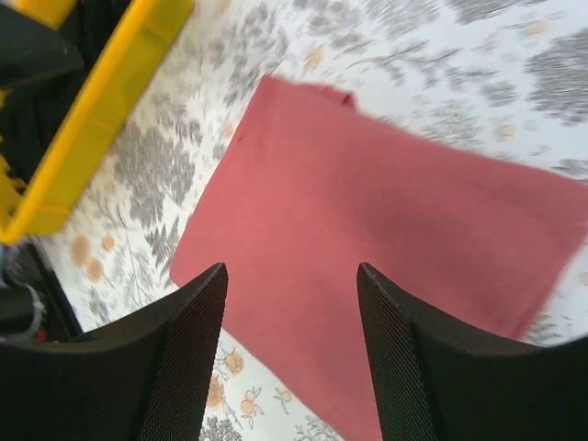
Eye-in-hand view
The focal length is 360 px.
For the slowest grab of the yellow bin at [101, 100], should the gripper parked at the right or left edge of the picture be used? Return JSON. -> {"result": "right"}
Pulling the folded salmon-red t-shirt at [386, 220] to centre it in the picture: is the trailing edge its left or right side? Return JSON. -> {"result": "right"}
